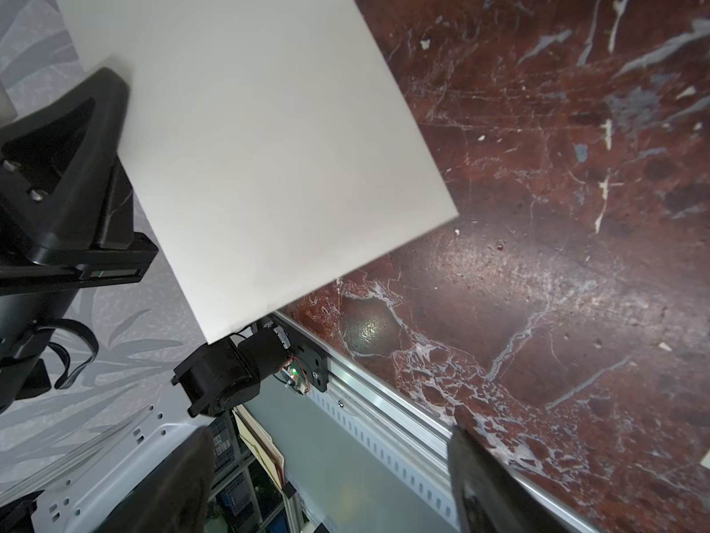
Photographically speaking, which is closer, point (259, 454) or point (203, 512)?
point (203, 512)

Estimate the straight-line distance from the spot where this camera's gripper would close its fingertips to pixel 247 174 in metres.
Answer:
0.11

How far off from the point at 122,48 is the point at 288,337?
366 mm

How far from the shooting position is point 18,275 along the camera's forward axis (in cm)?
12.4

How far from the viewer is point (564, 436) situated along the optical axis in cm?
22.3

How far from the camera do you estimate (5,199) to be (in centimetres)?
12.2

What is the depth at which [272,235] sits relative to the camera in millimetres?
142

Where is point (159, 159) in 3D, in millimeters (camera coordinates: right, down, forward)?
(-98, -50, 142)

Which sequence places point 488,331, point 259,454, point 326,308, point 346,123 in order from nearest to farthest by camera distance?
point 346,123, point 488,331, point 326,308, point 259,454

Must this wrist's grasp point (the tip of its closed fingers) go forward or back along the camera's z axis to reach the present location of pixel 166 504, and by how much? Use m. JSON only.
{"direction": "back", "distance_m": 0.030}

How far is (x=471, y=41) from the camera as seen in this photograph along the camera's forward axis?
178mm

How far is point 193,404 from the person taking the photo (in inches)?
13.60

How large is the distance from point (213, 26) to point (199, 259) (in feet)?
0.34

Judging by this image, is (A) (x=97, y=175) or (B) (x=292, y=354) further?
(B) (x=292, y=354)

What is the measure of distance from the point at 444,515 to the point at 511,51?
1.315 feet

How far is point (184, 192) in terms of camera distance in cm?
14.3

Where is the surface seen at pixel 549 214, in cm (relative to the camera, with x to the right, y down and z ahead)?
(11.0, -2.8, 18.3)

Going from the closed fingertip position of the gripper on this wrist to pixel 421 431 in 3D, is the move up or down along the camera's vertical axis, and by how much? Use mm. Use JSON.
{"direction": "down", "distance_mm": 110}

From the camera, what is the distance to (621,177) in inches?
6.24

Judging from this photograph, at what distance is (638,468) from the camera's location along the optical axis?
0.649 ft

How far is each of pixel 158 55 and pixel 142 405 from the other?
74.7 centimetres

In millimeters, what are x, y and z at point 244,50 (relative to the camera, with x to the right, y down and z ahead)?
(-51, -92, 134)

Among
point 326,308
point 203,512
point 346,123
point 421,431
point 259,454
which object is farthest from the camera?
point 259,454

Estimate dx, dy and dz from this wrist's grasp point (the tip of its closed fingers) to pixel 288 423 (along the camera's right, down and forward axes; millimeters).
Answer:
(-132, 249, 509)

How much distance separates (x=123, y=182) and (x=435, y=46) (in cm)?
19.5

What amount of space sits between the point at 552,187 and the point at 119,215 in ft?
0.78
